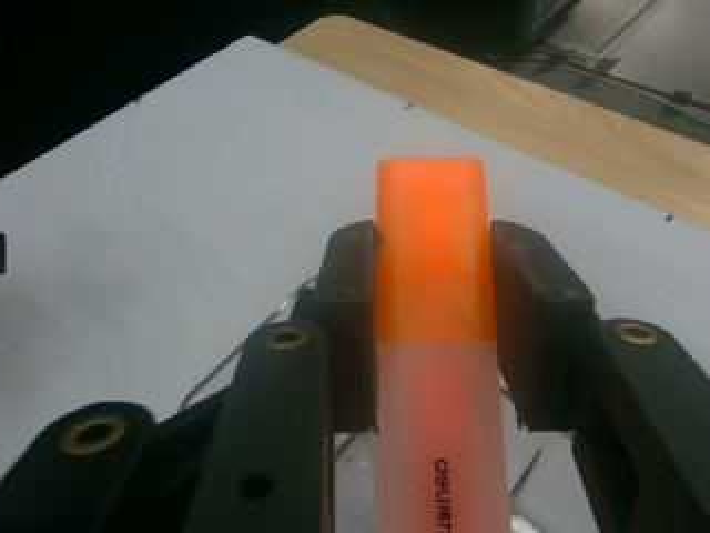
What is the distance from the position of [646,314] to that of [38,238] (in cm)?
38.0

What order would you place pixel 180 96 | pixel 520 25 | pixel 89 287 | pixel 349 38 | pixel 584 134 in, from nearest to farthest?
pixel 89 287 → pixel 584 134 → pixel 180 96 → pixel 349 38 → pixel 520 25

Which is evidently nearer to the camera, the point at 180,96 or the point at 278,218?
the point at 278,218

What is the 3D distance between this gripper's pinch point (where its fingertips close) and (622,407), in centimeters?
5.6

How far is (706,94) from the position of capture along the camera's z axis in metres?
1.349

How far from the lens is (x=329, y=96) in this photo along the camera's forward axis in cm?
39.3

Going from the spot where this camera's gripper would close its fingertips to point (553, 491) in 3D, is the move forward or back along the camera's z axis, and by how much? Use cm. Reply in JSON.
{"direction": "forward", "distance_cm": 8.6}

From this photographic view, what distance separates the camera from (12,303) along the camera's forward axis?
31.0 cm

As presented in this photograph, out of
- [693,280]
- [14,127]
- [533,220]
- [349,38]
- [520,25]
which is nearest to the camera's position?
[693,280]

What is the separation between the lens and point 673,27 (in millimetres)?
1577

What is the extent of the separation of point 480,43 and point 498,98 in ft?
3.823

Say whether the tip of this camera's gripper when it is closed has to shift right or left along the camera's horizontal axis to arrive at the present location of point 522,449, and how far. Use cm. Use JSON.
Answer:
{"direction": "right", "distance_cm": 5.6}

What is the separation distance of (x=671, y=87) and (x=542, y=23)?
1.475 ft

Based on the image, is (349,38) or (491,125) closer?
(491,125)

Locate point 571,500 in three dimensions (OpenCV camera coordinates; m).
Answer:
(0.091, 0.098, 0.194)

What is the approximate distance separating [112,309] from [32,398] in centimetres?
5.9

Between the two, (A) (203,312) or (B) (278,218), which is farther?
(B) (278,218)

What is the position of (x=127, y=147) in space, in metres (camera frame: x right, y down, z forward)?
(-0.175, -0.092, 0.390)

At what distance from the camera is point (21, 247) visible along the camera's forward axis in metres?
0.339

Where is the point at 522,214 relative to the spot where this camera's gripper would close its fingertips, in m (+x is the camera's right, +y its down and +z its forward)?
(0.085, -0.039, 0.179)

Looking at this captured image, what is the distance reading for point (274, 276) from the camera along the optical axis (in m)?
0.292

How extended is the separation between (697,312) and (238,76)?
0.388 metres

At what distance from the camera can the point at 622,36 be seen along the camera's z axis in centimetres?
157.9

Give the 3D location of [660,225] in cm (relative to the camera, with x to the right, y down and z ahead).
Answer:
(18.0, -2.4, 26.9)

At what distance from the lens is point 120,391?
26.1cm

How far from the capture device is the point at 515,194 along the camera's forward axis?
0.301 metres

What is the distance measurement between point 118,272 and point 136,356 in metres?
0.066
